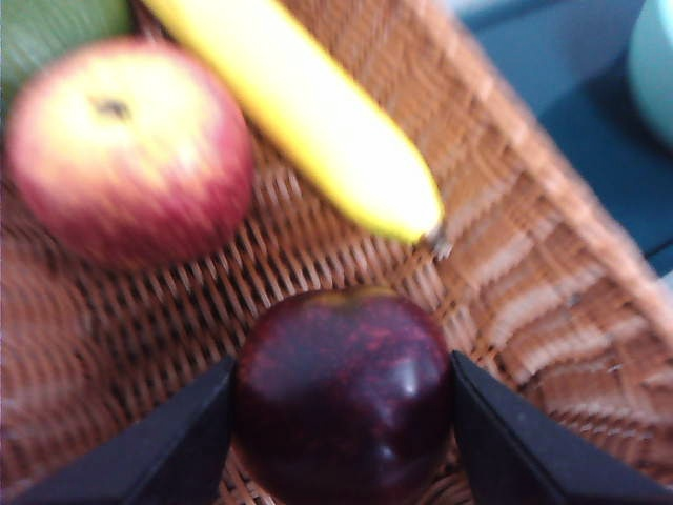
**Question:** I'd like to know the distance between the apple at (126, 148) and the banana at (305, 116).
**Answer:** That's roughly 2.5 inches.

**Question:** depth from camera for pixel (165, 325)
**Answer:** 7.1 inches, roughly.

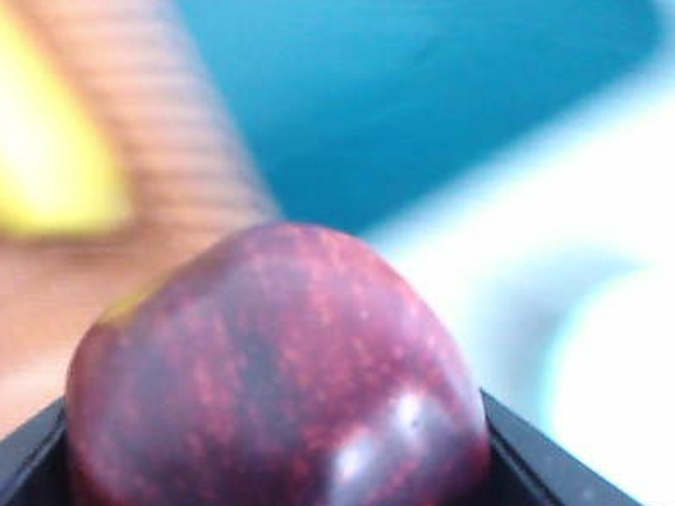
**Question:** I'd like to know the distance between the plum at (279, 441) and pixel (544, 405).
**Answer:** That's roughly 10.9 inches.

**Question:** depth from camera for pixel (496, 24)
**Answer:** 15.2 inches, roughly.

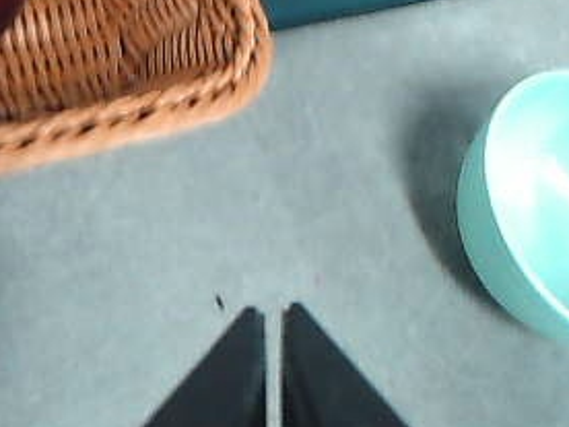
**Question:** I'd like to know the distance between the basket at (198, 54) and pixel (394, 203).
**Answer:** That's roughly 4.7 inches.

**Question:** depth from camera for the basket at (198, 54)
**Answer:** 13.4 inches, roughly.

